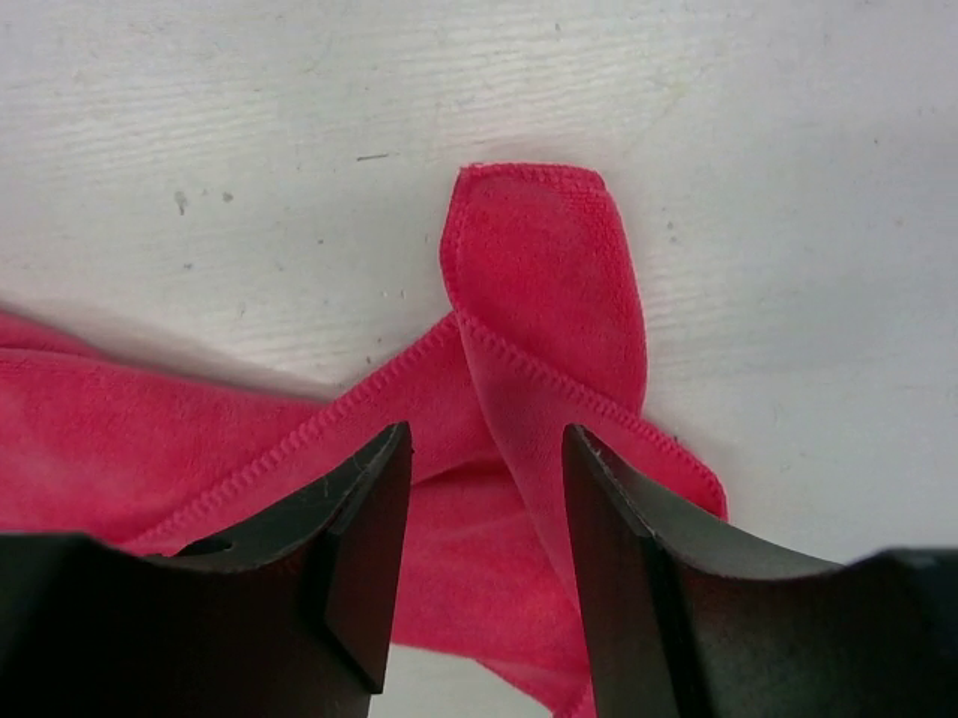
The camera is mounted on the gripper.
The sideways correction needed to align the end effector with the towel at column 141, row 459 is 114 mm left.
The along-axis distance from the fingertips to the towel at column 141, row 459 works out to 18 mm.
